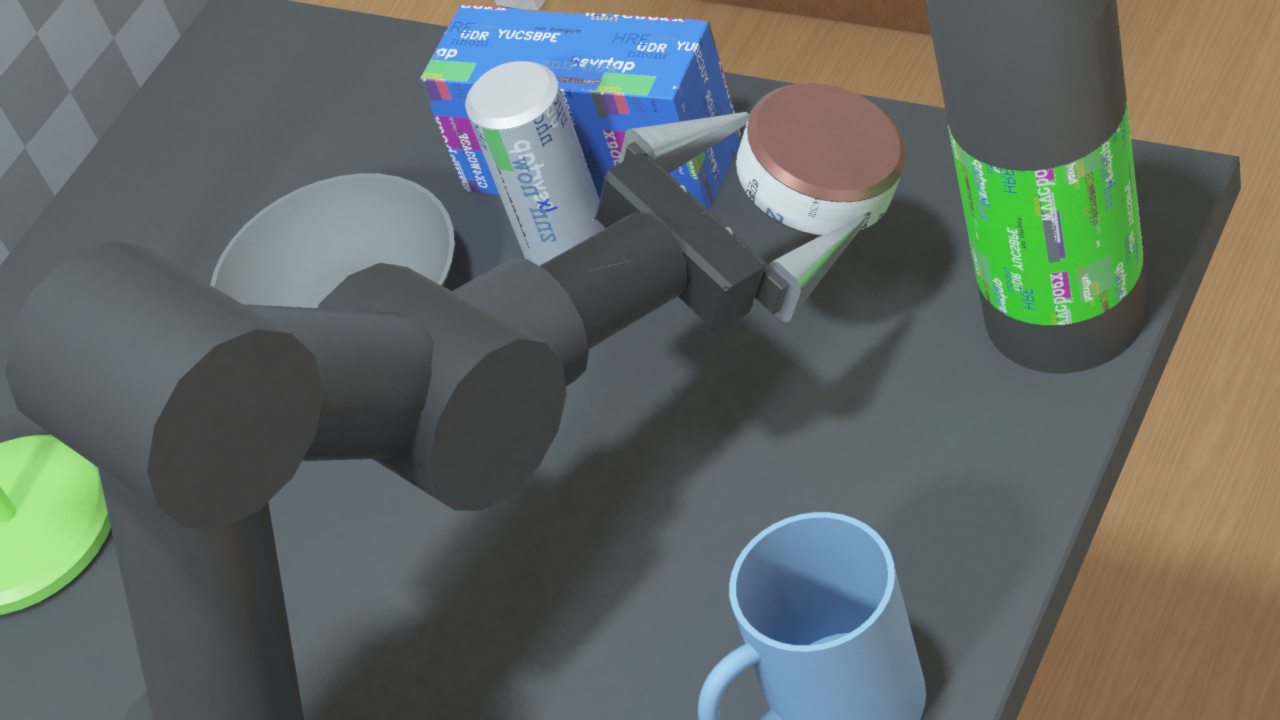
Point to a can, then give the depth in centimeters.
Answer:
(534, 158), 128.3 centimeters

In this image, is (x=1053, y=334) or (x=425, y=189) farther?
(x=425, y=189)

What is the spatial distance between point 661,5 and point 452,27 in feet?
5.068

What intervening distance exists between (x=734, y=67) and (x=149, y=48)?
4.298 feet

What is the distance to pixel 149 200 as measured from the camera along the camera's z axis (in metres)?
1.497

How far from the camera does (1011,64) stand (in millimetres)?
1068

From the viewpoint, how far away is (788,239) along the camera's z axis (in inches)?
52.88

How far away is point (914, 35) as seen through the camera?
2.760 metres

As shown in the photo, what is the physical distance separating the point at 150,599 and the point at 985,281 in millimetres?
480

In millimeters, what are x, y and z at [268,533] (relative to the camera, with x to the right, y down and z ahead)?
(-156, 73, 973)

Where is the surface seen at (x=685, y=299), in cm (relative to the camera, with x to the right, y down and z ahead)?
(2.3, -3.0, 115.6)

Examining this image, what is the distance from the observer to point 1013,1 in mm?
1053

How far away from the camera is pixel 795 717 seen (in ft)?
3.570

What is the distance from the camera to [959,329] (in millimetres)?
1270

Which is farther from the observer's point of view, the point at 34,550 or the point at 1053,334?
the point at 34,550

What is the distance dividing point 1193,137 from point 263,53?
1309mm

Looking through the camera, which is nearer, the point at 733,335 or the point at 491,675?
the point at 491,675

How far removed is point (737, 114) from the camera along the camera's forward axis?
122.0cm
